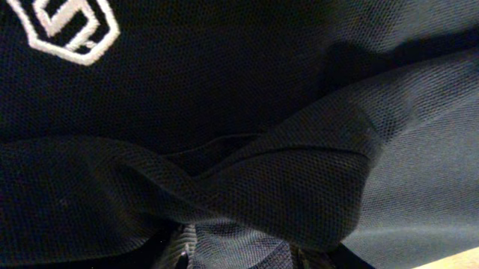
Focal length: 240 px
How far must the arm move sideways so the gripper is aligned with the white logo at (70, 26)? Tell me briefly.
Approximately 1.7 inches to the left.
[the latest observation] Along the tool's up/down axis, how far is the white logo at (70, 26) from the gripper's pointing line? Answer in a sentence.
Moving 2.8 inches up aligns it.
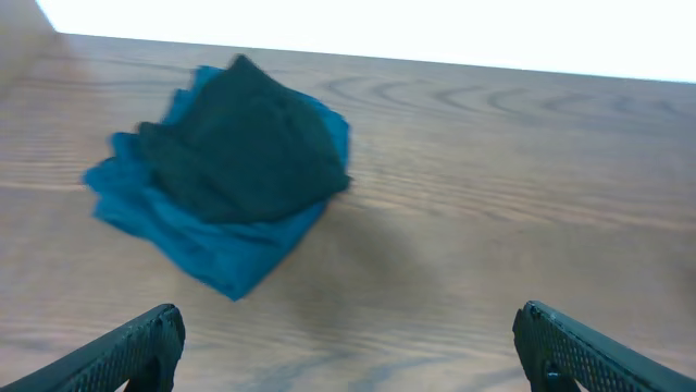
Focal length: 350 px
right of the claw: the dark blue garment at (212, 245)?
no
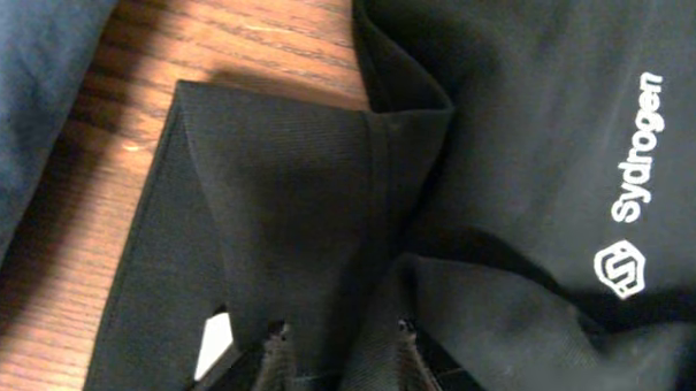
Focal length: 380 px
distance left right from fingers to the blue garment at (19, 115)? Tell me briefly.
3.6 inches to the left, more or less.
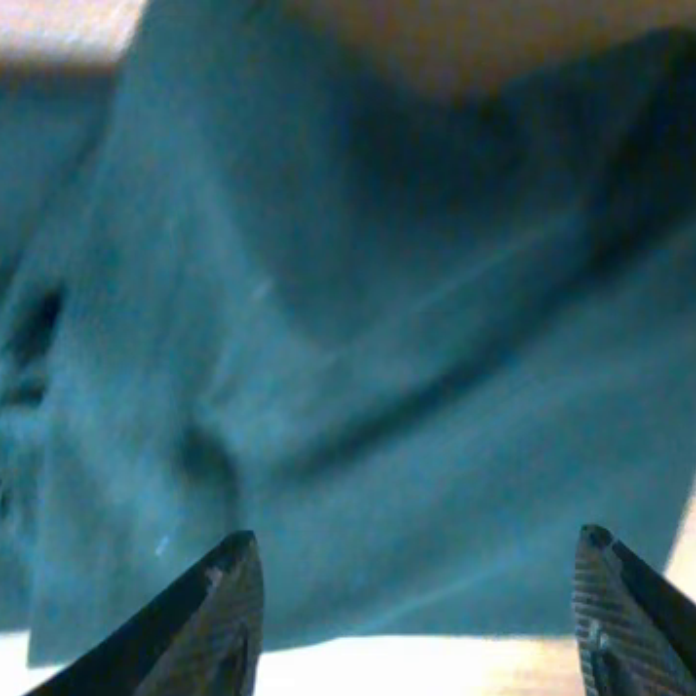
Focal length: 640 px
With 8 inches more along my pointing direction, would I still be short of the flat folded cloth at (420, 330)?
no
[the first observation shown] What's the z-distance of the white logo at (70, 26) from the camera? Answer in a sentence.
It's roughly 2.4 inches from the lens.
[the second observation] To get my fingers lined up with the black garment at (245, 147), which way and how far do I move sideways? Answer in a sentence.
I'd say 4.9 inches to the left.
